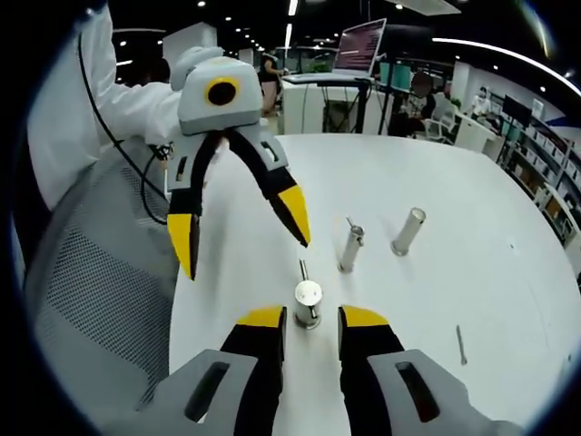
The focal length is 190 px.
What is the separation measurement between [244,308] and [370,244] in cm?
16.7

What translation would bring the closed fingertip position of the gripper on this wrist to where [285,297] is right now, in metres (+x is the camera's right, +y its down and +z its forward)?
(-0.021, 0.013, 0.063)

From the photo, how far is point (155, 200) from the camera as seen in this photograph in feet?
0.734

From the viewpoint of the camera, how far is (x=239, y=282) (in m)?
0.200

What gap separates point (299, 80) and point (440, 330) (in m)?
0.615

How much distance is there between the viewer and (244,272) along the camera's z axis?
209 mm

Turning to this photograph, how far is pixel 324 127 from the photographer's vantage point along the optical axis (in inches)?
73.56

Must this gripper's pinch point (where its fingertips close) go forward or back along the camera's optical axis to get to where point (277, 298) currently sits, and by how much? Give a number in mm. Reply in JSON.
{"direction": "forward", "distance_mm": 62}

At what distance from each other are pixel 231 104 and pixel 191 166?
0.197 feet

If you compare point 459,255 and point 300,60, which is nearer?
point 459,255

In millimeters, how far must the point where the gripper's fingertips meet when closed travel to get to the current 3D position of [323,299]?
66

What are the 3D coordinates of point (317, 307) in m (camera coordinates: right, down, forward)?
(0.011, 0.059, 0.128)

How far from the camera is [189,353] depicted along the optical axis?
136mm

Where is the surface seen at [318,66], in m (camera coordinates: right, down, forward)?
(0.258, -2.488, 2.331)

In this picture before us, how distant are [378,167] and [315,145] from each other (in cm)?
16.2

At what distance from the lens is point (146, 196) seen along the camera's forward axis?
209 mm

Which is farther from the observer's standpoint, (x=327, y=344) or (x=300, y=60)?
(x=300, y=60)

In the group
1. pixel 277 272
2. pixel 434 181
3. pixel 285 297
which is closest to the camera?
pixel 285 297

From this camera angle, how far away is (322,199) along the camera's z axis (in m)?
0.300

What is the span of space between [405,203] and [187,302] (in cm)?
34.7

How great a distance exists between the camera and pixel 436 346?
13.7 centimetres

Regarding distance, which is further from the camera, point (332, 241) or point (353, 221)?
point (353, 221)

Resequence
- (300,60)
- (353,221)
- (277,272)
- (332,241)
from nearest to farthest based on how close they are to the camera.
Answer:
(277,272) < (332,241) < (353,221) < (300,60)

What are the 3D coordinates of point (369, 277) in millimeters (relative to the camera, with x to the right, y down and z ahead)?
(77, 60, 204)

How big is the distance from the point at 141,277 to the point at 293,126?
2.047 metres

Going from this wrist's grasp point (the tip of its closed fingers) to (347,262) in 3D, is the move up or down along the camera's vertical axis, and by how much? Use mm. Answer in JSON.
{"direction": "up", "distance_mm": 21}

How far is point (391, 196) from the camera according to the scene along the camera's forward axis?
31.0 cm
